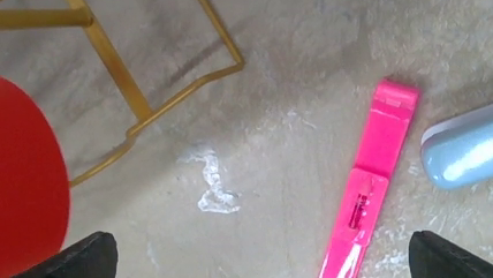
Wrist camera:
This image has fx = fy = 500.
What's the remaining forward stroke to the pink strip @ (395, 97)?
Approx. 0.141m.
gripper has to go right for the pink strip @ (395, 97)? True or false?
True.
